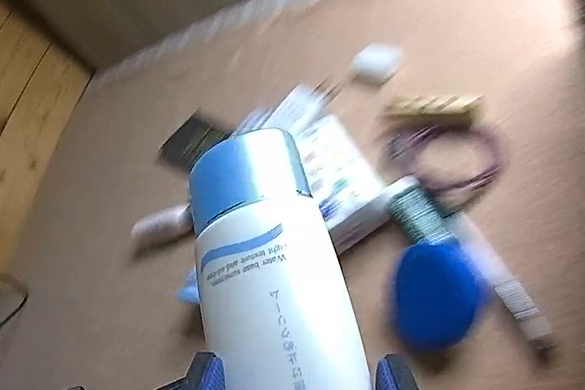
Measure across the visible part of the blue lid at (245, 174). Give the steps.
True size ≈ 4.0 cm
Edge pixels: (190, 194), (299, 156)
Size in pixels = √((299 − 190)² + (194 − 156)²) = 115 px
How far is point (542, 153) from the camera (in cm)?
20.4
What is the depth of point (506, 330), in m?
0.19
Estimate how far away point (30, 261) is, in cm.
50.5
